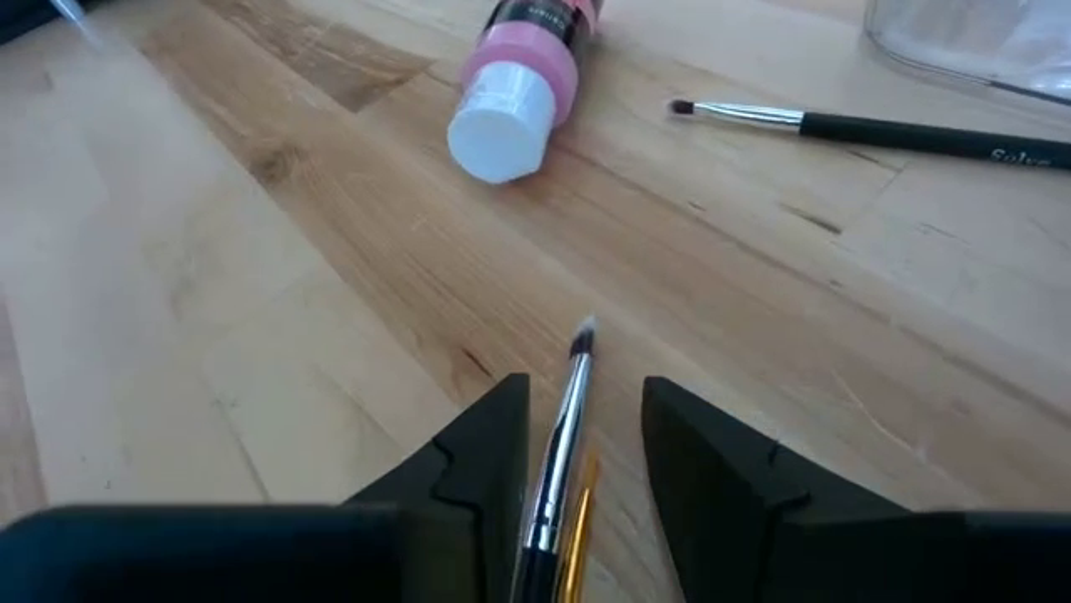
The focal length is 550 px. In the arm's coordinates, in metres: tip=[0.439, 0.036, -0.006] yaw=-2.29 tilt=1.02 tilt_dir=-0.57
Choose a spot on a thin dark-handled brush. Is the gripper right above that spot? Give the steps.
Thin dark-handled brush: pixel (576, 364)
Going straight down, the gripper lands at: (595, 415)
Gap right in the picture ~ -0.003 m
Gap up in the picture ~ 0.012 m
Picture right, in the arm's axes = (cos(yaw), sin(yaw)) = (cos(-2.29), sin(-2.29)) = (-0.659, -0.752)
Picture up, in the arm's axes = (-sin(yaw), cos(yaw)) = (0.752, -0.659)
Move = gap right * picture right + gap up * picture up = -0.003 * (-0.659, -0.752) + 0.012 * (0.752, -0.659) = (0.011, -0.006) m
New position = tip + move = (0.439, 0.036) + (0.011, -0.006) = (0.450, 0.030) m
Length of the move = sqrt(0.011**2 + (-0.006)**2) = 0.013 m
Lined up (within 0.02 m)? 0.013 < 0.02, so yes
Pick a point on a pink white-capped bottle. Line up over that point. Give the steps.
Pink white-capped bottle: pixel (522, 76)
Going straight down, the gripper lands at: (595, 415)
Gap right in the picture ~ -0.010 m
Gap up in the picture ~ 0.088 m
Picture right, in the arm's axes = (cos(yaw), sin(yaw)) = (cos(-2.29), sin(-2.29)) = (-0.659, -0.752)
Picture up, in the arm's axes = (-sin(yaw), cos(yaw)) = (0.752, -0.659)
Move = gap right * picture right + gap up * picture up = -0.010 * (-0.659, -0.752) + 0.088 * (0.752, -0.659) = (0.073, -0.050) m
New position = tip + move = (0.439, 0.036) + (0.073, -0.050) = (0.512, -0.014) m
Length of the move = sqrt(0.073**2 + (-0.050)**2) = 0.088 m
Lined up to begin with (within 0.02 m)? 0.088 >= 0.02, so no
